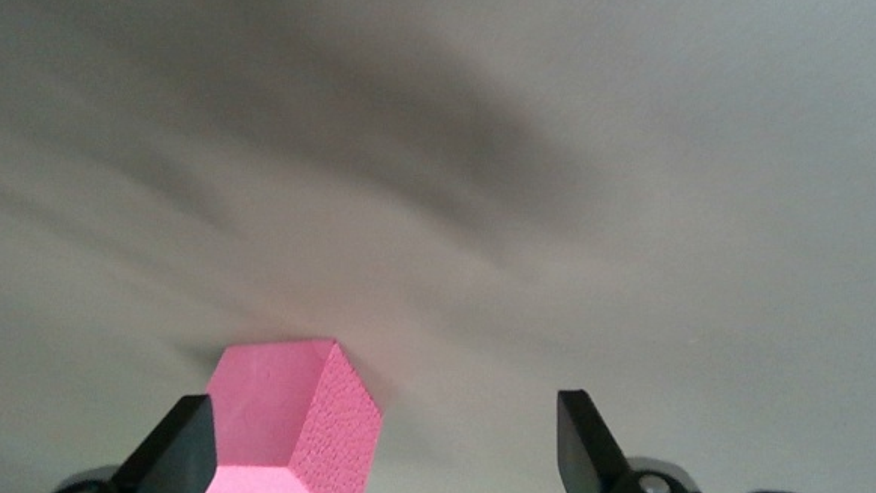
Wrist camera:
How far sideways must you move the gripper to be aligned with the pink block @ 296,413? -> Roughly 3.9 cm to the left.
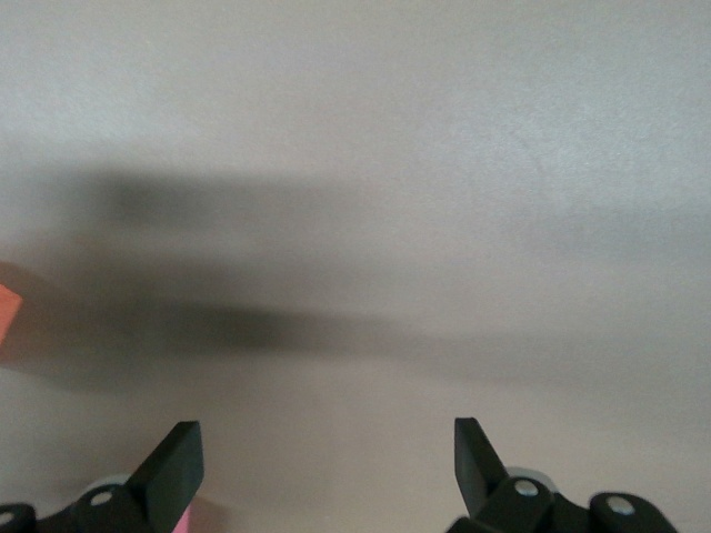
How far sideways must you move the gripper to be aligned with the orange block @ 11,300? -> Roughly 22.2 cm to the left.
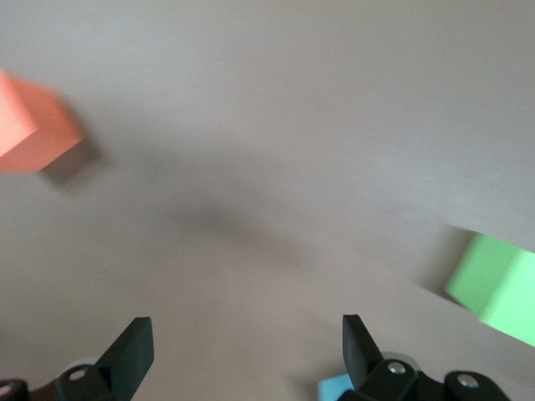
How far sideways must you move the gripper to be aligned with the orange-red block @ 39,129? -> Roughly 18.3 cm to the left.
